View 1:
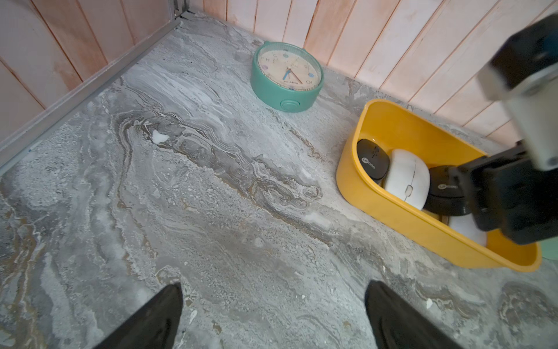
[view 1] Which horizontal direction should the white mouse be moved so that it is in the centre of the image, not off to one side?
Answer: left
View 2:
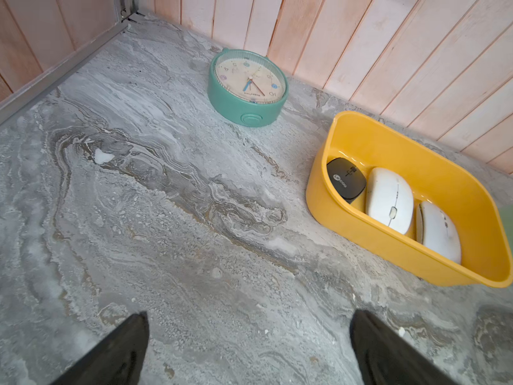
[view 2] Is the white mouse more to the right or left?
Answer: right
